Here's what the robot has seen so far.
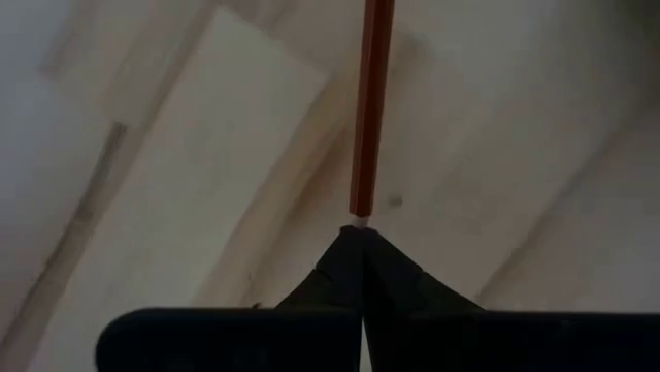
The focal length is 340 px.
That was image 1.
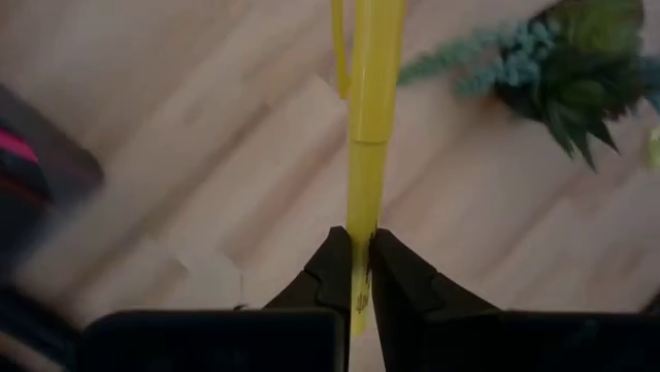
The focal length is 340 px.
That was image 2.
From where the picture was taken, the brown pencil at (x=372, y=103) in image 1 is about 10.4 centimetres away.
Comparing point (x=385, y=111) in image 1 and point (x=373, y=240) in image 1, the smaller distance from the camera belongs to point (x=373, y=240) in image 1.
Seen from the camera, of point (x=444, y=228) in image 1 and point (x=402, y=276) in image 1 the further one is point (x=444, y=228) in image 1.
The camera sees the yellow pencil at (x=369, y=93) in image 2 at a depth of 8.0 centimetres.
